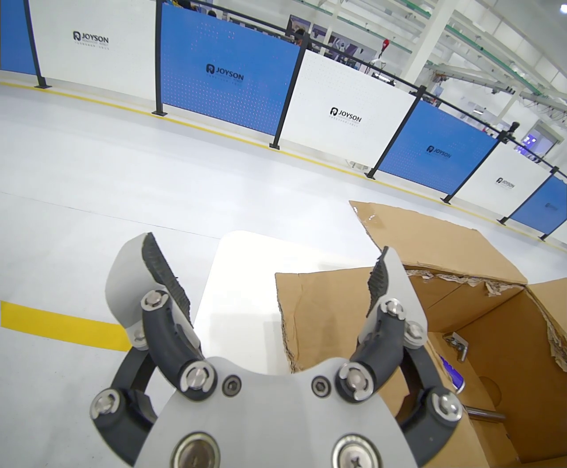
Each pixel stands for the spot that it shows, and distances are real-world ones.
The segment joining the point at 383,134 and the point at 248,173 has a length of 6.3 feet.
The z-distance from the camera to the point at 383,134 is 8.9 feet.
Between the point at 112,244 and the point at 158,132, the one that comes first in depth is the point at 112,244.
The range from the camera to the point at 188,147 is 7.0 feet.
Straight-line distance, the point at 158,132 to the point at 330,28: 18.3 feet.
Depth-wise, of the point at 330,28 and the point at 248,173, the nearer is the point at 248,173.
